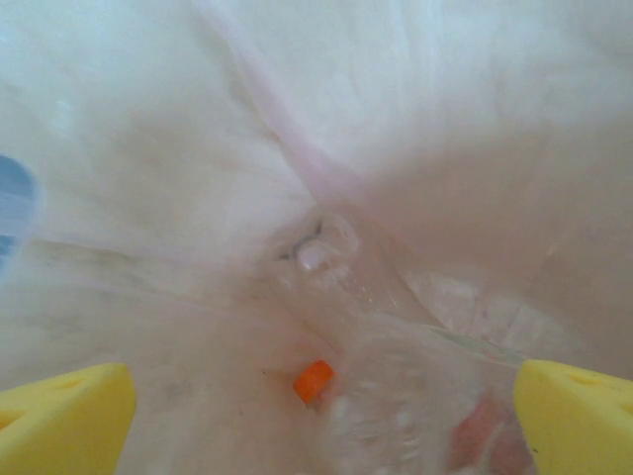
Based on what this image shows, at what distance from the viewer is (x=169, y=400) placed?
6.90 inches

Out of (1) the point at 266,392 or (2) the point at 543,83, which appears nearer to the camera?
(1) the point at 266,392

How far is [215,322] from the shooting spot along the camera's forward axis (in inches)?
8.00

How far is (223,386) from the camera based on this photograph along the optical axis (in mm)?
206

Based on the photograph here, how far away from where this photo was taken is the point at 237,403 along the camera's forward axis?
21.3 cm

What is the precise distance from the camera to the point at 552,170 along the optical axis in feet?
1.05

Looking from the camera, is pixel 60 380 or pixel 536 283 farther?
pixel 536 283

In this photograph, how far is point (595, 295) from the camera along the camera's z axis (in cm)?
27.7

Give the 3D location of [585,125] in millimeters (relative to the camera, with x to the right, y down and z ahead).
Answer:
(226, -94, 324)

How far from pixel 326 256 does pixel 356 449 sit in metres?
0.12

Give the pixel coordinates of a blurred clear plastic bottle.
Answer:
(331, 247)

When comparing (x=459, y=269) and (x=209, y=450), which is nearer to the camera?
(x=209, y=450)

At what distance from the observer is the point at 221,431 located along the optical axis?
0.20 m

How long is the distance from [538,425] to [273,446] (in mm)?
181

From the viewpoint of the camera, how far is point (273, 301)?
225 mm

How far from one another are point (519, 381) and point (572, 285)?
0.24 m

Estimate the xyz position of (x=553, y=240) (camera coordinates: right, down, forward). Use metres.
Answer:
(0.183, 0.003, 0.299)

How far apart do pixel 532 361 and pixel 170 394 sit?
152mm
